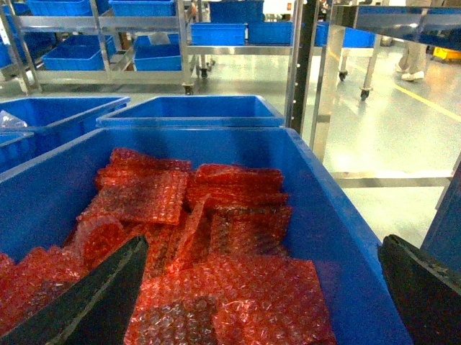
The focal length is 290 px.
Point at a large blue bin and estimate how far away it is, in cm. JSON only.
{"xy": [167, 111], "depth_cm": 94.2}
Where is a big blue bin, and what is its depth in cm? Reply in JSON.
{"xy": [325, 218], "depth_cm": 26.0}
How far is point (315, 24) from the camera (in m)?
0.676
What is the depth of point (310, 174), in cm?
32.5
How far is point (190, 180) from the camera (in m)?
0.449
